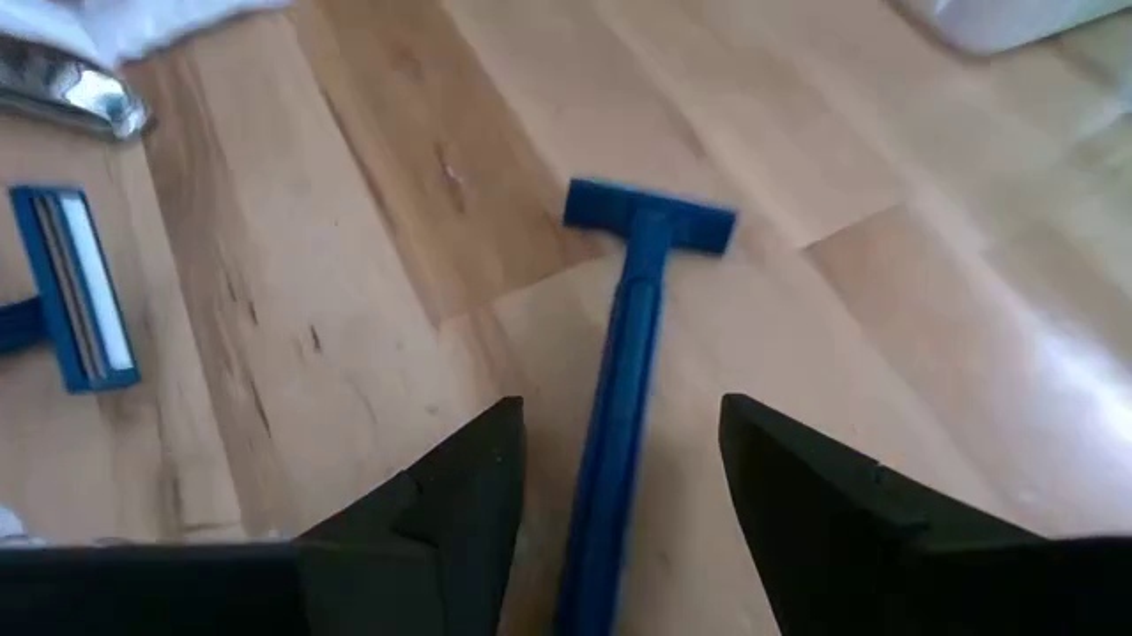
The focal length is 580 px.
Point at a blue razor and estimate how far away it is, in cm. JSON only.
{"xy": [73, 317], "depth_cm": 10.2}
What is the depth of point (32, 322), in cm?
11.0
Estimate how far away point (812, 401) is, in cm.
12.2
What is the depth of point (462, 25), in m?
0.172
